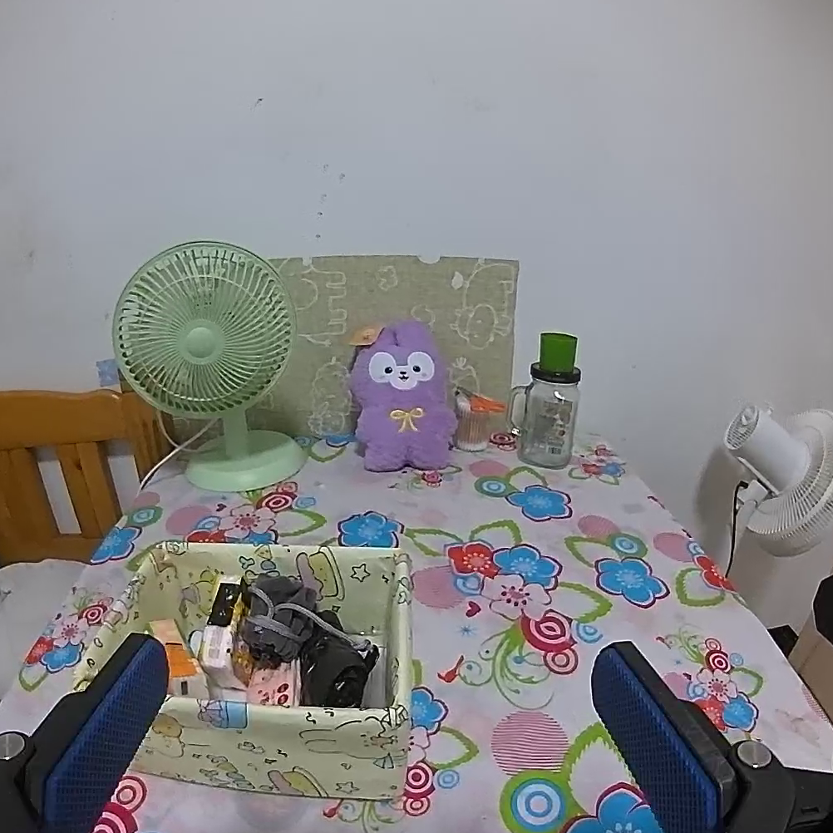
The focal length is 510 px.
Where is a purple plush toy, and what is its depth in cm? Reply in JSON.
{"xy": [406, 423], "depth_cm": 67.9}
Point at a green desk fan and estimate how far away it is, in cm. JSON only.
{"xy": [203, 322], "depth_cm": 51.4}
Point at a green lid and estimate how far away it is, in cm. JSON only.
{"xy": [554, 344], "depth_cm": 63.6}
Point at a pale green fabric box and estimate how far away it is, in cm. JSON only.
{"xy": [216, 741], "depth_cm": 25.6}
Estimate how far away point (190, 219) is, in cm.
65.2
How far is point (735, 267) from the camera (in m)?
0.695
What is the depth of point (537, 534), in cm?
55.4
